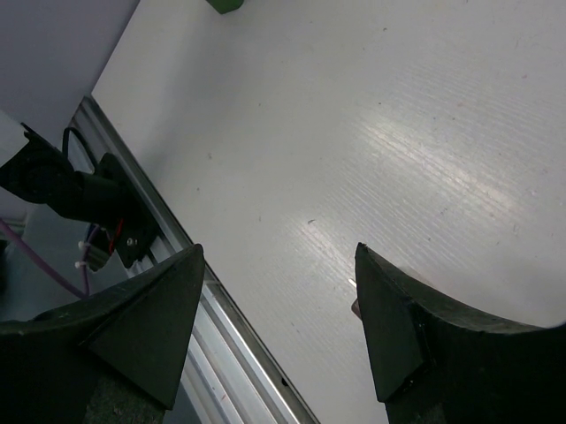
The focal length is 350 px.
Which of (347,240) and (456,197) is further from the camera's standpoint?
(347,240)

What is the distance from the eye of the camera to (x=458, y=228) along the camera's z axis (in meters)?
0.233

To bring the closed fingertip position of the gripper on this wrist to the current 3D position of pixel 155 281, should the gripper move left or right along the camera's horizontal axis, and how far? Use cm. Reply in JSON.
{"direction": "left", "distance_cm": 3.4}

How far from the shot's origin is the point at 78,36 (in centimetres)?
58.9

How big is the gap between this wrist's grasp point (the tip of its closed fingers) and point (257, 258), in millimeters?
181

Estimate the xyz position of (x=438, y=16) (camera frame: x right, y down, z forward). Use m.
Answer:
(0.118, -0.154, 0.274)

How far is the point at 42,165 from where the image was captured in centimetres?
36.8

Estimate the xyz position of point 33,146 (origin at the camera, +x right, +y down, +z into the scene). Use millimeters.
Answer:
(-269, -67, 359)

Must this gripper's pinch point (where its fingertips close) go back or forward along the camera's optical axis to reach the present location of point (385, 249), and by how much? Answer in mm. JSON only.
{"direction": "forward", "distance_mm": 110}

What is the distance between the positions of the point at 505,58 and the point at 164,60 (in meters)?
0.444

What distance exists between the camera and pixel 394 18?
29.6 centimetres

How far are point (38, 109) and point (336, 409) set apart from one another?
687 mm

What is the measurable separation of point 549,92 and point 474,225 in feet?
0.316

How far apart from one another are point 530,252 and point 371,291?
0.151 meters

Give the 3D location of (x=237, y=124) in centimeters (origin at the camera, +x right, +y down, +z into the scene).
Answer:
(-5.8, -9.4, 38.4)

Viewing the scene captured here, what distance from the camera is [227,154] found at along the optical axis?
38.3cm

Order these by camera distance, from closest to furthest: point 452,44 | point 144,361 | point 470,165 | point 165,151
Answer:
point 144,361 < point 470,165 < point 452,44 < point 165,151

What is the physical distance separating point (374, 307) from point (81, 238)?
1.811ft

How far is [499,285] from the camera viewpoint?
0.696ft

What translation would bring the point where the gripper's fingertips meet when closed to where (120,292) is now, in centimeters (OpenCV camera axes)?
(-4.0, 0.4, -5.7)

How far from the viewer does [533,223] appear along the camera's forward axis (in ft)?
0.685

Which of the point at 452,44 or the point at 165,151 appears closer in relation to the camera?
the point at 452,44

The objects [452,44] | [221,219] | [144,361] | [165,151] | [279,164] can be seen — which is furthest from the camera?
[165,151]

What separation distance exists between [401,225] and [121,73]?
54.9cm

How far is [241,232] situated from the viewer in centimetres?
34.5

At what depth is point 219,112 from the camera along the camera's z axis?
407 mm
